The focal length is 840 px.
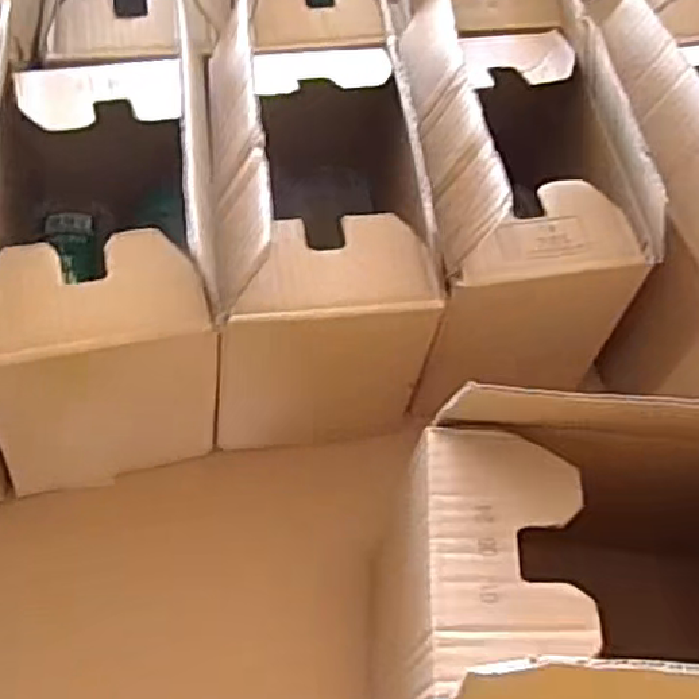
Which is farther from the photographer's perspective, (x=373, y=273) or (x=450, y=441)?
(x=373, y=273)

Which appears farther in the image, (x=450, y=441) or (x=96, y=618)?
(x=96, y=618)

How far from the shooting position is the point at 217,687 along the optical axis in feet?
1.756

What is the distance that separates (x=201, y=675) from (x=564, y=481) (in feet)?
0.902

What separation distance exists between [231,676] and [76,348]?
0.760ft

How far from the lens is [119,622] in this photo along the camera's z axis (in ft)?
1.784

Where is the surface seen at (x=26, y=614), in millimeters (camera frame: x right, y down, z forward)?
(-198, 159, 527)

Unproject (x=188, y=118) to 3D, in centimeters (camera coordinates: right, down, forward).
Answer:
(-9.0, -13.0, 45.3)

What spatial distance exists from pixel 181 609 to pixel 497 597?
0.250 metres

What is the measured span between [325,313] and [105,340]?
12.2cm

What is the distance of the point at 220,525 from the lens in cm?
57.4

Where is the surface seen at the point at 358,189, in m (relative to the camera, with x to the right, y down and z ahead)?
(0.006, -0.134, 0.684)

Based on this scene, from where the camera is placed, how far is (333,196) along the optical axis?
2.239 feet

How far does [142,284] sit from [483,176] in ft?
0.657

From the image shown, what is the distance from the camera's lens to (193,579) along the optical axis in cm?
55.9

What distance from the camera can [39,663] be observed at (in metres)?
0.520

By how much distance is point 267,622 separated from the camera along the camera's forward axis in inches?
21.73

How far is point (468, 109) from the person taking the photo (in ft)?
1.632

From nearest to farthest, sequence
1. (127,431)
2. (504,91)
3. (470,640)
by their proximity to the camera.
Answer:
(470,640), (127,431), (504,91)

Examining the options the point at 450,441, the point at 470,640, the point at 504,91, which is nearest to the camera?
the point at 470,640

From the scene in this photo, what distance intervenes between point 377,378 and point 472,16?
0.308 metres

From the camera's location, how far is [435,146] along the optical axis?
1.731 feet

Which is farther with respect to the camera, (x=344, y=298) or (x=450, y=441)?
(x=344, y=298)
